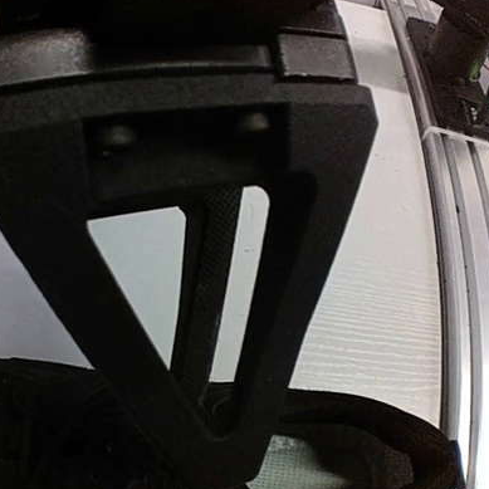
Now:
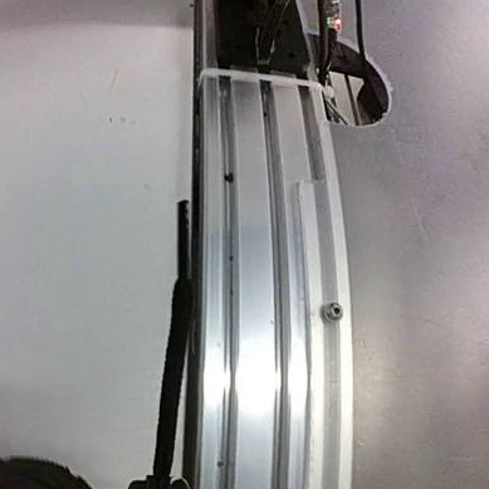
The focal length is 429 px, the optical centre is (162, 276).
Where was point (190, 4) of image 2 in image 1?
[403, 75]
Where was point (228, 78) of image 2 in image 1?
[445, 135]
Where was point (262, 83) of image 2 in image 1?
[468, 143]
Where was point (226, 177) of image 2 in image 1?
[456, 209]
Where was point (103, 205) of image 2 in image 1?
[374, 216]
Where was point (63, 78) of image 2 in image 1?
hidden
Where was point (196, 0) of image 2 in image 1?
[406, 73]
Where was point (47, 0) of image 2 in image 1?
hidden
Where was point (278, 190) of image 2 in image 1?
out of view
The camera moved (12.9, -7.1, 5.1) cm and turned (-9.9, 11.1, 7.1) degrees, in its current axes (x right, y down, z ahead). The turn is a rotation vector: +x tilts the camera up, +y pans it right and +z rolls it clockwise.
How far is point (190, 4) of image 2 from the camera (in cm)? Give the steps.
Same point in image 1: (403, 75)
Lens distortion: too large to triangulate
Estimated depth ≈ 32.0 cm
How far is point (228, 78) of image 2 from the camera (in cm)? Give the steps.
Same point in image 1: (445, 135)
Lens distortion: too large to triangulate
Estimated depth ≈ 28.2 cm
